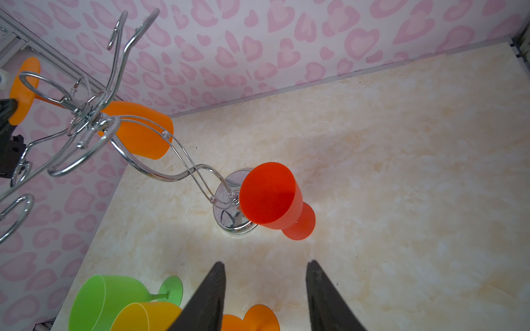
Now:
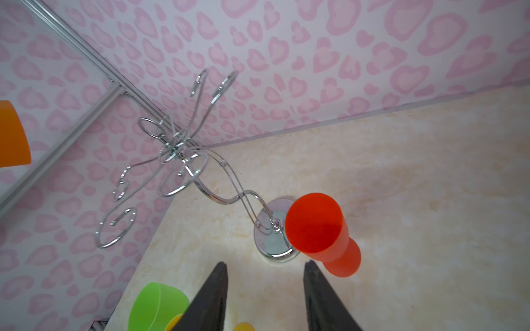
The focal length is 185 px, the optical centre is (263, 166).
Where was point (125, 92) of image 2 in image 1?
[28, 47]
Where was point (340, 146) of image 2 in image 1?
[297, 114]
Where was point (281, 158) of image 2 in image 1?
[239, 129]
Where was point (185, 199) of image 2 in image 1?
[135, 179]
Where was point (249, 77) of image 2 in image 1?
[196, 34]
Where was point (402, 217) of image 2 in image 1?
[351, 180]
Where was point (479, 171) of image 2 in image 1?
[414, 133]
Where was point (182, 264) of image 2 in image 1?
[138, 249]
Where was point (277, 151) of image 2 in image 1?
[235, 122]
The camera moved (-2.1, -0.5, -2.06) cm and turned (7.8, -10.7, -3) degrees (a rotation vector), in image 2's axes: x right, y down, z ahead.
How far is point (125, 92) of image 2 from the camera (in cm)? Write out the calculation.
In image 1: (28, 47)
Lens distortion: small, but non-square pixels can throw off triangulation
Depth ≈ 74.8 cm
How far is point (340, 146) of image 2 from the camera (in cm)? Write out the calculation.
In image 1: (297, 114)
Lens distortion: small
With the camera's turn undone = (297, 114) rotated by (-7.8, 10.7, 3) degrees = (335, 141)
Parallax in x = 335 - 340 = -5 px, too small to triangulate
Depth ≈ 50.6 cm
